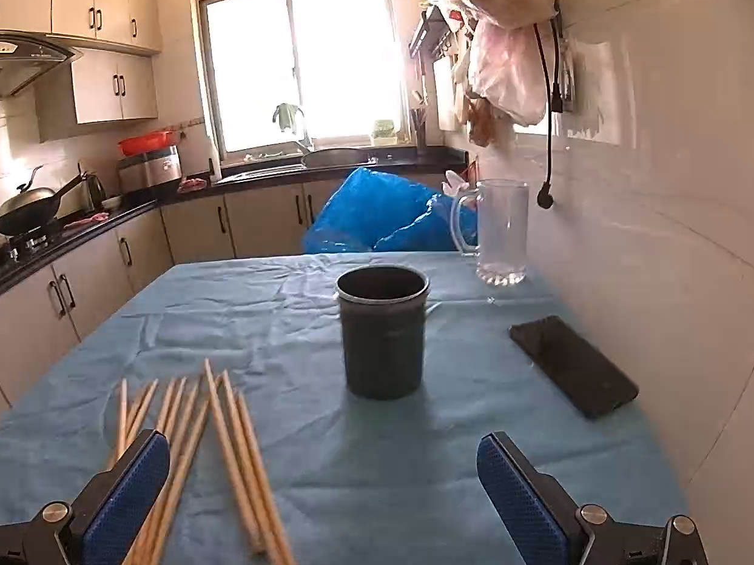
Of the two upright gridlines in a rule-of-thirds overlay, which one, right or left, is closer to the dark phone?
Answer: Right.
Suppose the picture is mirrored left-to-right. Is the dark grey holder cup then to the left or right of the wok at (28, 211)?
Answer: Left.
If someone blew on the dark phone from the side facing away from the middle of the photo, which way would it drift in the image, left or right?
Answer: Left.
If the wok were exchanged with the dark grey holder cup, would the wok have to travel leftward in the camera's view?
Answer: No.
